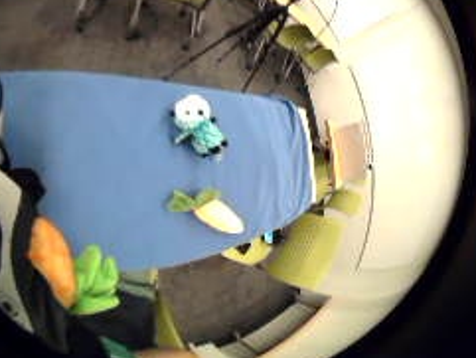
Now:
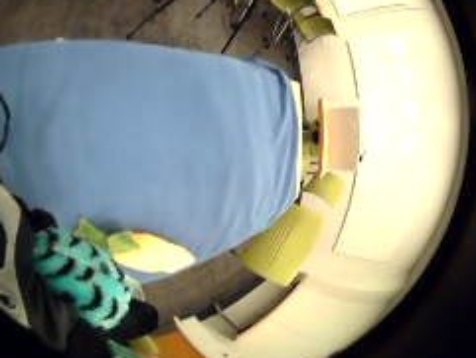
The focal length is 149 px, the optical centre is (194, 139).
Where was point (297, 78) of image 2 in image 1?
[308, 107]
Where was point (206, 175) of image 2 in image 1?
[246, 168]
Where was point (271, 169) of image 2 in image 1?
[288, 172]
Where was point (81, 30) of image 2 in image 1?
[127, 70]
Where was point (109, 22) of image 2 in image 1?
[148, 66]
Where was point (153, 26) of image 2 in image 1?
[184, 71]
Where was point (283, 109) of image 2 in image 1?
[293, 130]
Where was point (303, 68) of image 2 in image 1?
[313, 97]
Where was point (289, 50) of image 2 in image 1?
[299, 83]
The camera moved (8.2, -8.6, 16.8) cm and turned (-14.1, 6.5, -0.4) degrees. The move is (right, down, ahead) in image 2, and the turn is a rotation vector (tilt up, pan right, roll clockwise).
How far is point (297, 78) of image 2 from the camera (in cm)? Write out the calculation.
Same point in image 1: (308, 107)
Lens distortion: too large to triangulate
Estimated depth: about 189.1 cm
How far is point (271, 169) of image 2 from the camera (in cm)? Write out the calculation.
Same point in image 1: (288, 172)
Lens distortion: too large to triangulate
Estimated depth: about 38.4 cm
